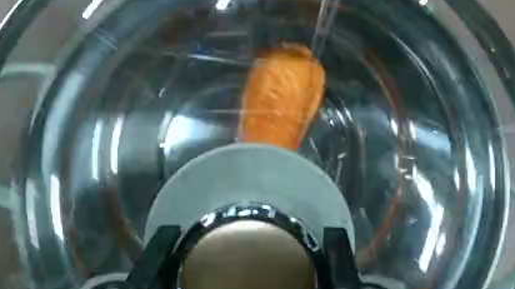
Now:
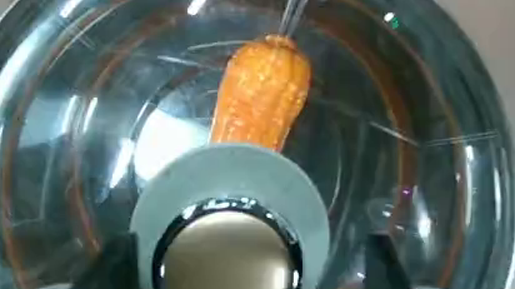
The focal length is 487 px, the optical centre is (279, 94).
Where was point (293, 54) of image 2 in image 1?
[311, 62]
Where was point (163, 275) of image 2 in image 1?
moved
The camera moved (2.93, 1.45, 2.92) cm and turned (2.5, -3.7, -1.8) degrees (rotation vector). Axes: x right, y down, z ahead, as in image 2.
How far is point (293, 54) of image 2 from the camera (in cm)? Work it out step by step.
In image 1: (311, 62)
Lens distortion: small
With the camera's turn undone = (311, 62) rotated by (-2.5, 3.7, 1.8) degrees = (343, 85)
Shift in x = 343 - 293 = 50 px
Pixels from centre = 343 - 279 = 64 px
Depth = (focal length · move right - pixels from centre · move ahead) / shift = (487 · 2.93 - 64 · 2.92) / 50 = (1426.91 - 186.88) / 50 = 1240.03 / 50 = 24.8 cm
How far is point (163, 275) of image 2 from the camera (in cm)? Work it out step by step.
In image 1: it moved, so can't triangulate
Estimated depth ≈ 13.7 cm
